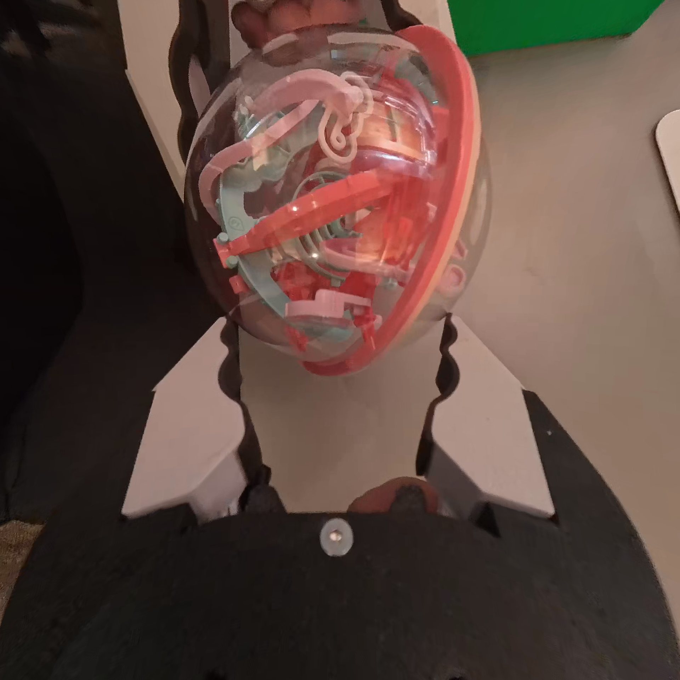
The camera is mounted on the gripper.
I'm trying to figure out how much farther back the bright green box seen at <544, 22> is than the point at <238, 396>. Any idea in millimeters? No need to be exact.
157 mm
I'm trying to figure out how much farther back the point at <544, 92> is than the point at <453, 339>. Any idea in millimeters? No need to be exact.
162 mm
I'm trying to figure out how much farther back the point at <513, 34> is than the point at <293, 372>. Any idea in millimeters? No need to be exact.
35 mm
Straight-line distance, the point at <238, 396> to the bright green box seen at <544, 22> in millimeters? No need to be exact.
413 mm
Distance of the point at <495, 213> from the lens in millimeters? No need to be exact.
253 mm
